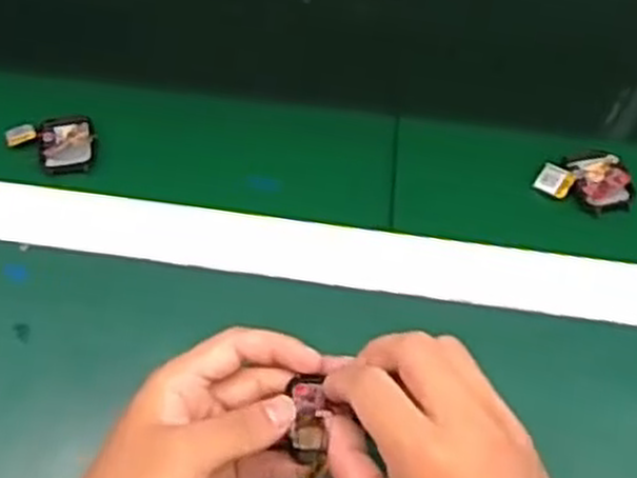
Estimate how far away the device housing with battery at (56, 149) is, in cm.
57.4
